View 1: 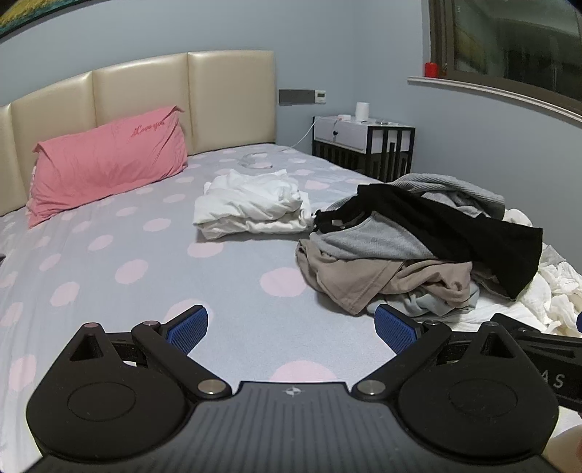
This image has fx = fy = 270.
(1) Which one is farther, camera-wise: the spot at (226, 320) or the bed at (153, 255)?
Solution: the bed at (153, 255)
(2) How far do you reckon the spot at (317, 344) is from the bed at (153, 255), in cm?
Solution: 35.5 cm
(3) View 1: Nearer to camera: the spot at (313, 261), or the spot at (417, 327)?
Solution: the spot at (417, 327)
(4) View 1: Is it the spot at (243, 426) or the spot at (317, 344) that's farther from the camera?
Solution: the spot at (317, 344)
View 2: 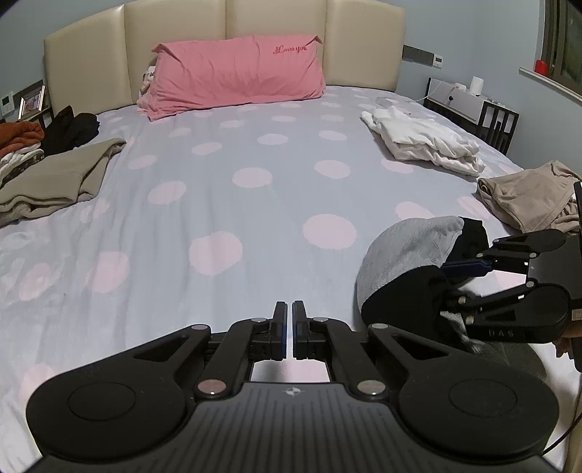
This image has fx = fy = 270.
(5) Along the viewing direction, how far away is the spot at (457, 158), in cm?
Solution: 49.5 cm
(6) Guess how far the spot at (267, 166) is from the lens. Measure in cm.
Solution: 48.4 cm
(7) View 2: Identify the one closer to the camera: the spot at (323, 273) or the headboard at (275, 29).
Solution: the spot at (323, 273)
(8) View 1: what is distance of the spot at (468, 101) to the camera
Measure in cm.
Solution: 101.5 cm
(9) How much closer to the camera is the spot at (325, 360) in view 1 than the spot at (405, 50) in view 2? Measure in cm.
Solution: 90.9 cm
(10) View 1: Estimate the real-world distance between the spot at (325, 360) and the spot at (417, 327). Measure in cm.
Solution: 20.2 cm
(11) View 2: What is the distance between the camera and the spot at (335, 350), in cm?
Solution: 7.8 cm
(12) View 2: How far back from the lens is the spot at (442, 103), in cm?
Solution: 127.8 cm
